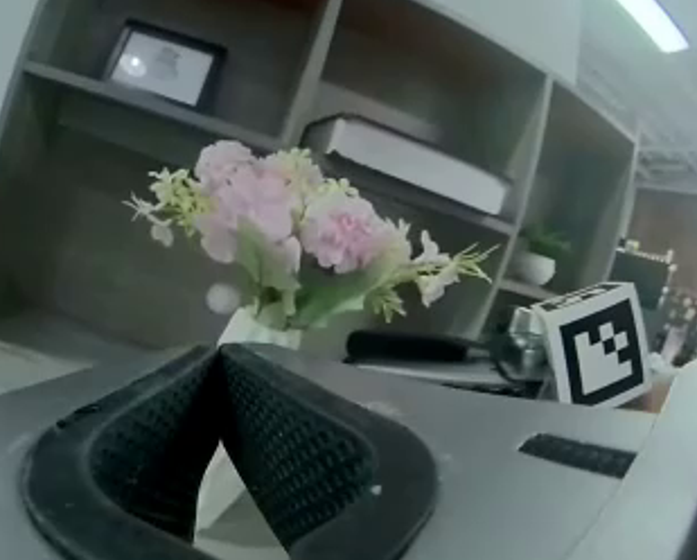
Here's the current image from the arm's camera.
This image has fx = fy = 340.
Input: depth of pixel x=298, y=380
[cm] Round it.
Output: 10 centimeters.
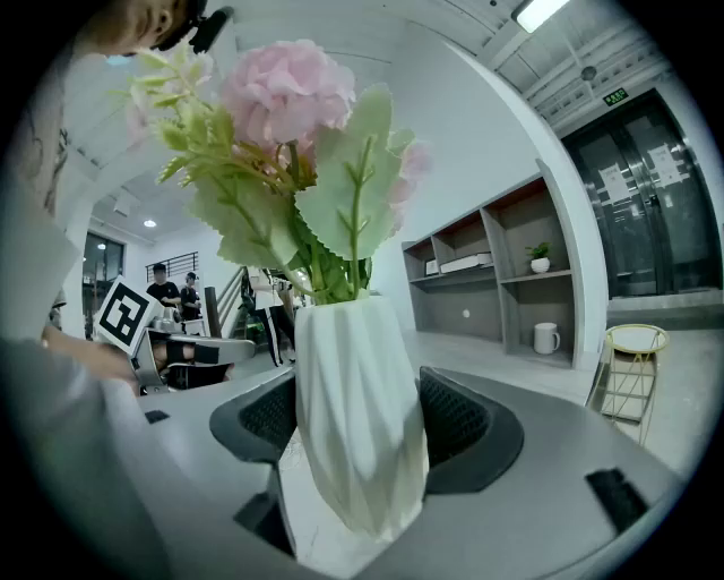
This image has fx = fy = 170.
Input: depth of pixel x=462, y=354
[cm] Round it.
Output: 62 centimeters.
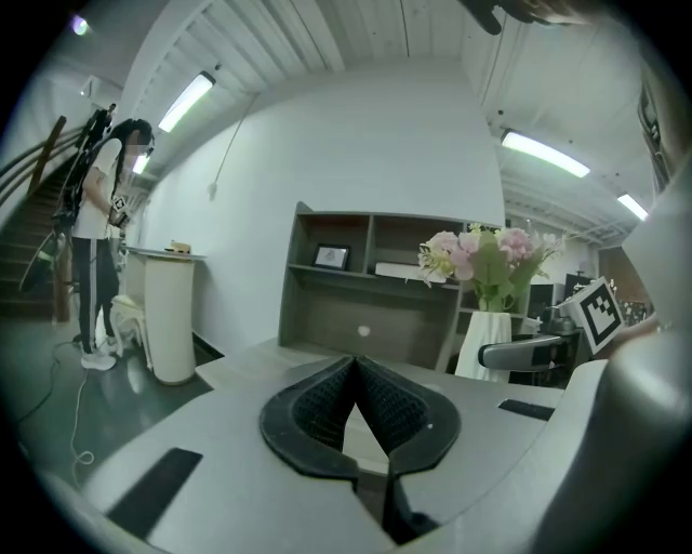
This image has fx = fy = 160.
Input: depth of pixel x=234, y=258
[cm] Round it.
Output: 92 centimeters.
